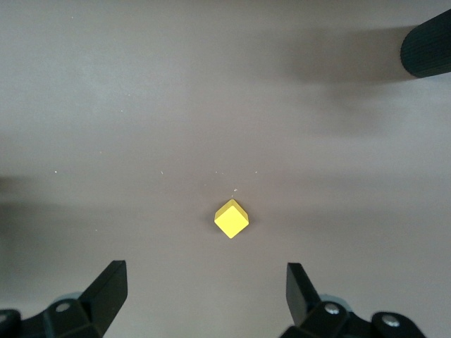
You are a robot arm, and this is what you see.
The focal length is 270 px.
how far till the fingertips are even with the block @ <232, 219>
35.3 cm or so.

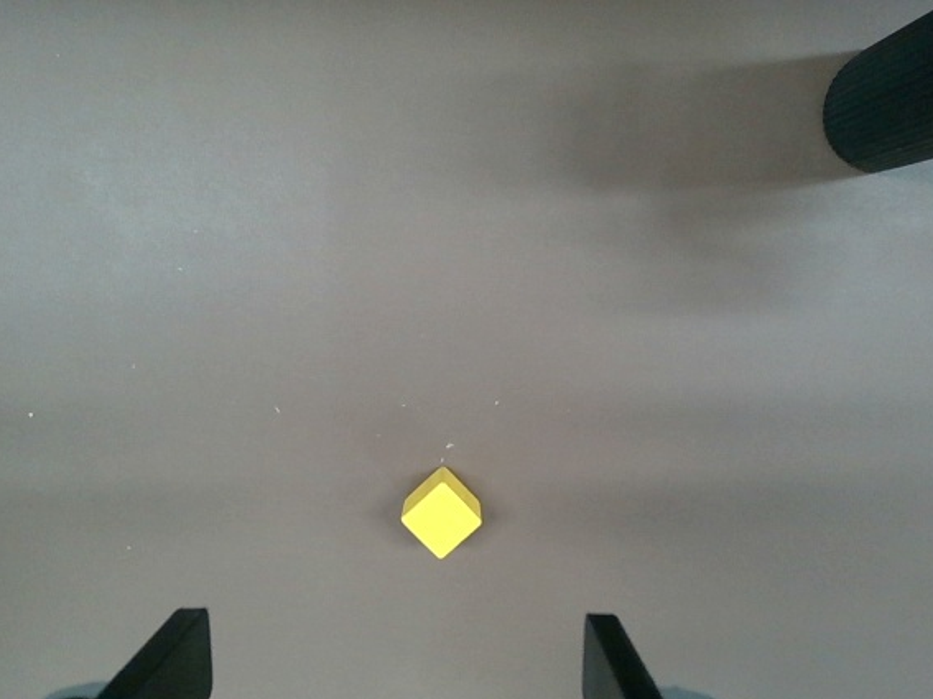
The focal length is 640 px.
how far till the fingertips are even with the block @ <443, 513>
35.3 cm or so.

